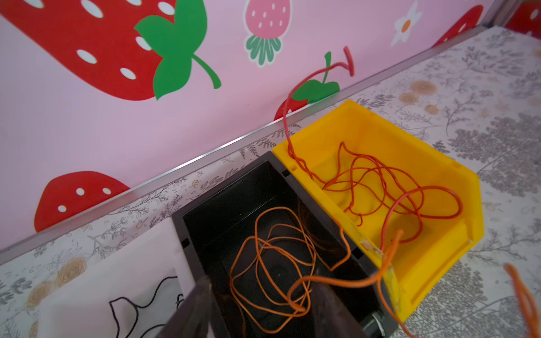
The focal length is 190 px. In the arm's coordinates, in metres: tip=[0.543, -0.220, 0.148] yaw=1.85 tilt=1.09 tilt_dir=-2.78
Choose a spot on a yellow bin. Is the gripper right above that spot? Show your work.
Yellow bin: pixel (438, 164)
Going straight down, the gripper lands at: (280, 304)
Gap right in the image ≈ 0.160 m
Gap up in the image ≈ 0.097 m
Image right, in the arm's axes = (cos(yaw), sin(yaw)) = (cos(1.85), sin(1.85)) = (-0.276, 0.961)
Image up, in the arm's axes = (-sin(yaw), cos(yaw)) = (-0.961, -0.276)
Move = gap right × image right + gap up × image up = 0.160 × (-0.276, 0.961) + 0.097 × (-0.961, -0.276) = (-0.137, 0.127) m
New position = tip + move = (0.543, -0.220) + (-0.137, 0.127) = (0.406, -0.093) m
Length of the move = √((-0.137)² + 0.127²) = 0.187 m
Lined up (within 0.02 m)? 0.187 ≥ 0.02, so no
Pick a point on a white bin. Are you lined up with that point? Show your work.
White bin: pixel (140, 257)
Going straight down, the gripper lands at: (280, 304)
Gap right in the image ≈ -0.129 m
Gap up in the image ≈ 0.036 m
Image right, in the arm's axes = (cos(yaw), sin(yaw)) = (cos(1.85), sin(1.85)) = (-0.276, 0.961)
Image up, in the arm's axes = (-sin(yaw), cos(yaw)) = (-0.961, -0.276)
Move = gap right × image right + gap up × image up = -0.129 × (-0.276, 0.961) + 0.036 × (-0.961, -0.276) = (0.001, -0.134) m
New position = tip + move = (0.543, -0.220) + (0.001, -0.134) = (0.544, -0.354) m
Length of the move = √(0.001² + (-0.134)²) = 0.134 m
Lined up (within 0.02 m)? 0.134 ≥ 0.02, so no
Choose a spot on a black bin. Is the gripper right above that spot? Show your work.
Black bin: pixel (204, 210)
Going straight down, the gripper lands at: (280, 304)
Gap right in the image ≈ -0.068 m
Gap up in the image ≈ 0.075 m
Image right, in the arm's axes = (cos(yaw), sin(yaw)) = (cos(1.85), sin(1.85)) = (-0.276, 0.961)
Image up, in the arm's axes = (-sin(yaw), cos(yaw)) = (-0.961, -0.276)
Move = gap right × image right + gap up × image up = -0.068 × (-0.276, 0.961) + 0.075 × (-0.961, -0.276) = (-0.053, -0.086) m
New position = tip + move = (0.543, -0.220) + (-0.053, -0.086) = (0.490, -0.306) m
Length of the move = √((-0.053)² + (-0.086)²) = 0.101 m
Lined up (within 0.02 m)? 0.101 ≥ 0.02, so no
